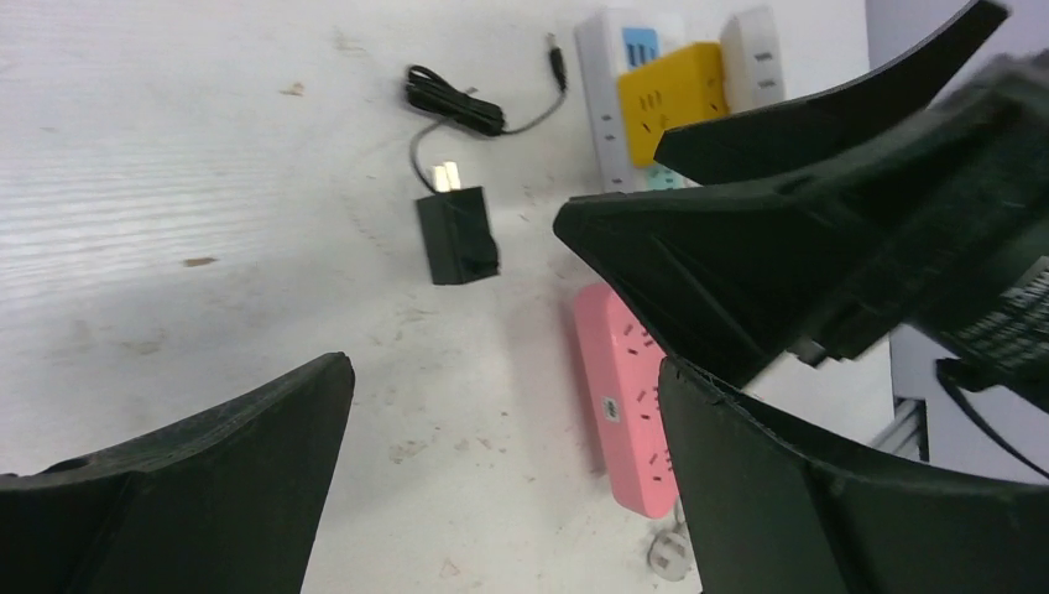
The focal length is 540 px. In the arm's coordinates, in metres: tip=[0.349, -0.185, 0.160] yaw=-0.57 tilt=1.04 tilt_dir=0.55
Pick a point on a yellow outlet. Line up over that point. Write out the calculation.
Yellow outlet: pixel (672, 92)
Spot straight below the gripper: (335, 335)
Offset right in the picture ≈ 0.167 m
Offset up in the picture ≈ 0.140 m
Picture right, in the arm's axes = (cos(yaw), sin(yaw)) = (cos(-0.57), sin(-0.57)) = (0.842, -0.540)
Picture up, in the arm's axes = (-sin(yaw), cos(yaw)) = (0.540, 0.842)
Move = offset right · picture right + offset up · picture up = 0.167 · (0.842, -0.540) + 0.140 · (0.540, 0.842) = (0.216, 0.028) m
Target = tip + move = (0.349, -0.185) + (0.216, 0.028) = (0.565, -0.157) m
Length of the move = √(0.216² + 0.028²) = 0.218 m
Lined up before the move (within 0.02 m)? 0.218 ≥ 0.02, so no
